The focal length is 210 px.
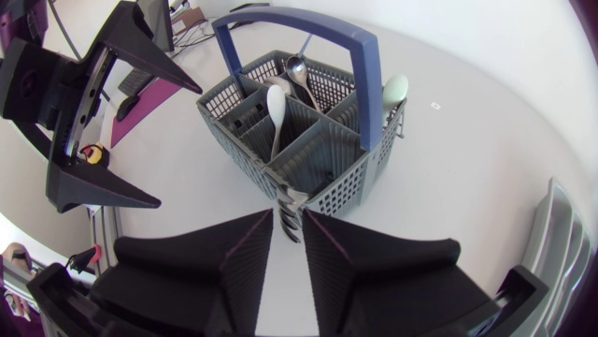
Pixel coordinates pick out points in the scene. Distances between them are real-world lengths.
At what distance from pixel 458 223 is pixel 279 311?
9.76 inches

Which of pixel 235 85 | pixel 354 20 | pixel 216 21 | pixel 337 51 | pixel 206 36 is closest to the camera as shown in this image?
pixel 216 21

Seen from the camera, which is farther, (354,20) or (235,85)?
(354,20)

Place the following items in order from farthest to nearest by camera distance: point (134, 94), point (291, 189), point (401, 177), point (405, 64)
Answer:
point (134, 94), point (405, 64), point (401, 177), point (291, 189)

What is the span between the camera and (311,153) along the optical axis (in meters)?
0.212

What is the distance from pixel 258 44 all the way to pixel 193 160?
463 mm

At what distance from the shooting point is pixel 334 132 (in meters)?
0.197

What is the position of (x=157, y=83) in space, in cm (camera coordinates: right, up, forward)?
(-51.2, 28.5, 66.7)

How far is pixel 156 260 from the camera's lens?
36 mm

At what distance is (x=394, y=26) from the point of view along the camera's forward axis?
516 millimetres

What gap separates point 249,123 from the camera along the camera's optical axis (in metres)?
0.266

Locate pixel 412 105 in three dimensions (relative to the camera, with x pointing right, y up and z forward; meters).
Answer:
(0.223, 0.096, 0.334)

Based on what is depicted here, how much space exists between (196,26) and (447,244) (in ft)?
5.228

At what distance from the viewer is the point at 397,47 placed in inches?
18.14

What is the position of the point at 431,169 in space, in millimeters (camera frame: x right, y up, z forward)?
(202, -17, 257)

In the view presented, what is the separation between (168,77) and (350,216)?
0.240 m

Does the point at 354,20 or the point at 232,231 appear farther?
the point at 354,20

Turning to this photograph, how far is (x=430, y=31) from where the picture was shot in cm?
42.8

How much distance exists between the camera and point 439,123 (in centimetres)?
29.8

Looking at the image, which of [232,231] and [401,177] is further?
[401,177]

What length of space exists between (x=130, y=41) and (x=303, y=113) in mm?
173

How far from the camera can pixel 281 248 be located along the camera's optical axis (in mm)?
245

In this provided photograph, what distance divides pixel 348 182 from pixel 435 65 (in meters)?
0.448
